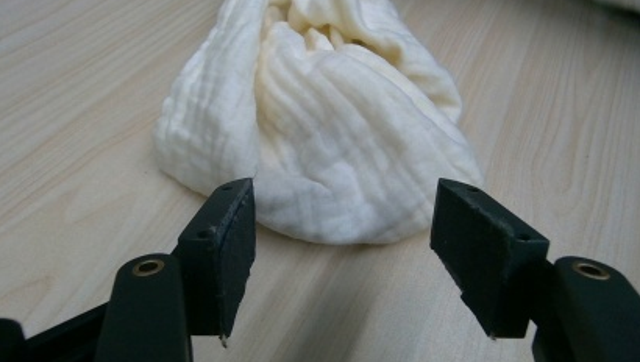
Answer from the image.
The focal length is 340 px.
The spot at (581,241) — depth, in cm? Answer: ~15 cm
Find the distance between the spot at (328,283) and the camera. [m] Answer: ~0.13 m
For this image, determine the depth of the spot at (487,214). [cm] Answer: ~8 cm
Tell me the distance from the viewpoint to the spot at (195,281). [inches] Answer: ~3 in
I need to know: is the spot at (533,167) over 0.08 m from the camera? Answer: Yes
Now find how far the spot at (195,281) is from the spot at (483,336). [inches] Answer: ~4 in
